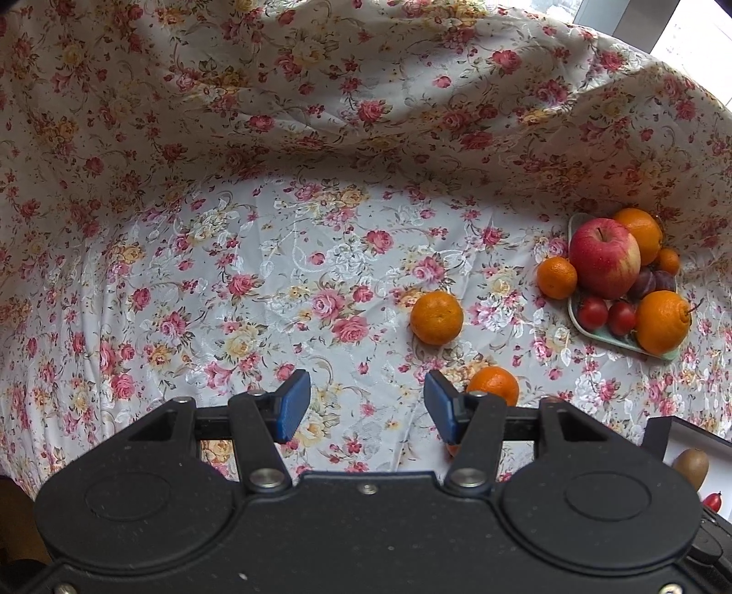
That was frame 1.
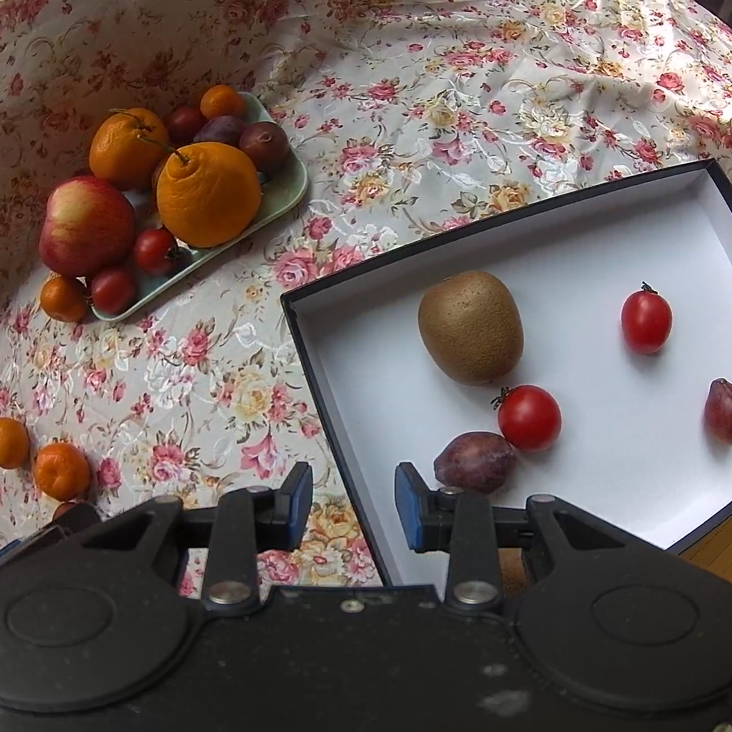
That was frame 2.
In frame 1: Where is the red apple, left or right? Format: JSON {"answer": "right"}
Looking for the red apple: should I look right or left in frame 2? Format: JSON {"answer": "left"}
